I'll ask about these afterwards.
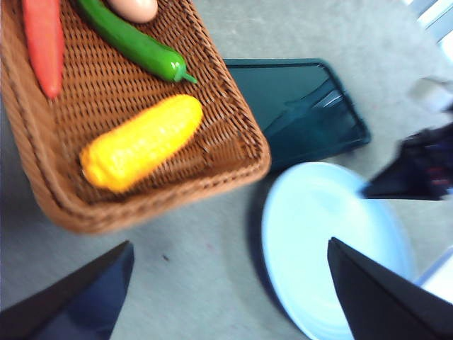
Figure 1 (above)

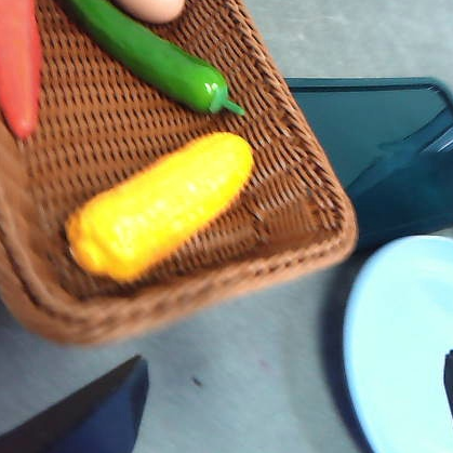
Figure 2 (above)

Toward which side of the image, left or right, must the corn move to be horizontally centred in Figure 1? Right.
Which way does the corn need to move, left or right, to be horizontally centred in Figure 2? Right.
